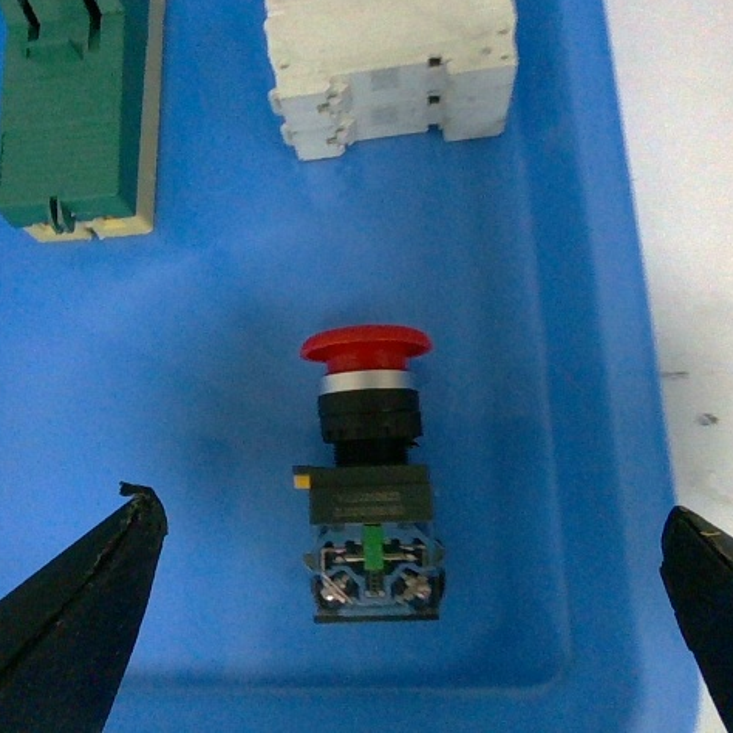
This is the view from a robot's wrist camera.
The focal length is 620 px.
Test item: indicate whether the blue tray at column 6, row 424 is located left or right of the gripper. left
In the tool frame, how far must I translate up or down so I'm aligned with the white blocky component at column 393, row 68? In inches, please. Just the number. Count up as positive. 2.2
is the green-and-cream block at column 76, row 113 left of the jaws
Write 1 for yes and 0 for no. 1
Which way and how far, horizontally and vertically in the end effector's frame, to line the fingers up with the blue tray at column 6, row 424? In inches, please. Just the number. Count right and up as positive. -4.8, -1.9
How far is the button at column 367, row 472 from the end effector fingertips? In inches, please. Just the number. 2.2
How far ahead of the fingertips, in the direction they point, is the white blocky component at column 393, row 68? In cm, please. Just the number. 12.3
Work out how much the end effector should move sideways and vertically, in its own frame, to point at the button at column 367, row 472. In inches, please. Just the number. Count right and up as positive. -0.1, -1.2
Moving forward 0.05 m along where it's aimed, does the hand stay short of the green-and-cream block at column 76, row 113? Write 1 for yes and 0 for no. 1
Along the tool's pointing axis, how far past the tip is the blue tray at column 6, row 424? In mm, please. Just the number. 91
